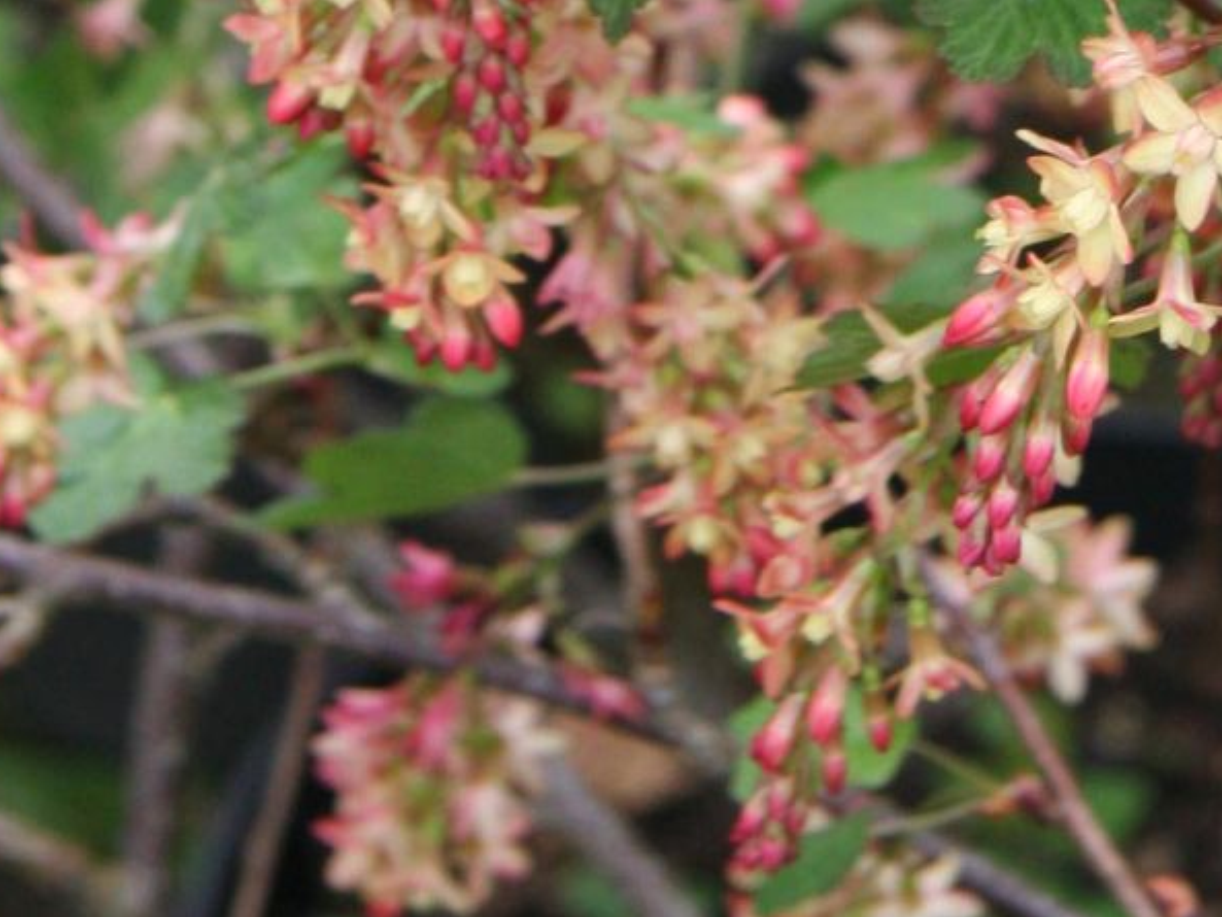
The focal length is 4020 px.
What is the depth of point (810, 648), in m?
0.39
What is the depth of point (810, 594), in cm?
37.9
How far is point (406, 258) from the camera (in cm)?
40.0
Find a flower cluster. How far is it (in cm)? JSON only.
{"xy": [1089, 277], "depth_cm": 34.5}
